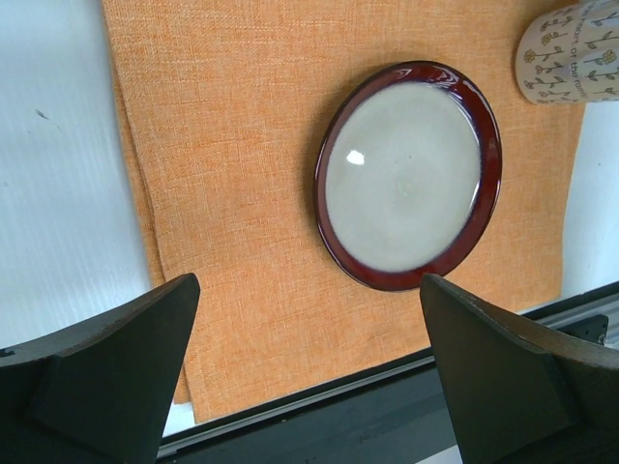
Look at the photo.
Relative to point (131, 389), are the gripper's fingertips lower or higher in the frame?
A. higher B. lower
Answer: A. higher
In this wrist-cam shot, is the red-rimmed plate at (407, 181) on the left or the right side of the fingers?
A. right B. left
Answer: A. right
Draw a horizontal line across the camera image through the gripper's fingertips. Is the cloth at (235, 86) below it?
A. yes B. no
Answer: B. no
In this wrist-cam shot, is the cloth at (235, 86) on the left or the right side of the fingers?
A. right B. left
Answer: B. left
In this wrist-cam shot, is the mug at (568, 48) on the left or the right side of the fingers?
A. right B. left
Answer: A. right
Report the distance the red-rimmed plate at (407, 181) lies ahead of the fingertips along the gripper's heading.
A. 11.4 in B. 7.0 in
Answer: B. 7.0 in
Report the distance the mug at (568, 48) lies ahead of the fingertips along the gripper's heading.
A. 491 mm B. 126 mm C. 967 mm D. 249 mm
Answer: D. 249 mm
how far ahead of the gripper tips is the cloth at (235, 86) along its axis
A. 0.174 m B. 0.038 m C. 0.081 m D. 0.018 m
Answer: A. 0.174 m
